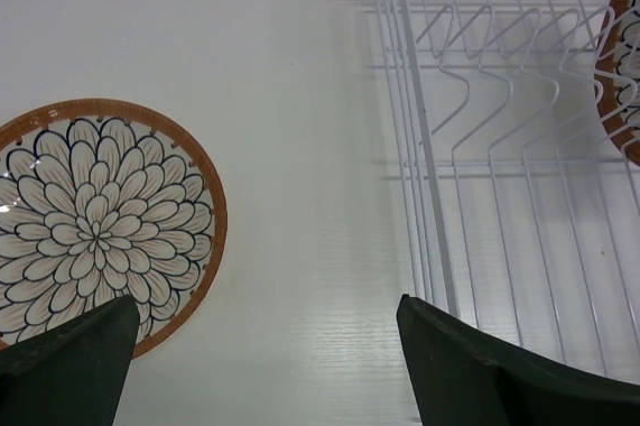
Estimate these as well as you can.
In a 1x2 grid whose cells are indexed by increasing x, which cell contains the dish rack at pixel (521, 204), column 0 or column 1?
column 1
Measuring sideways from the dish rack at pixel (521, 204), which edge of the frame, right or left, could a ruler reach only in the longest distance?
left
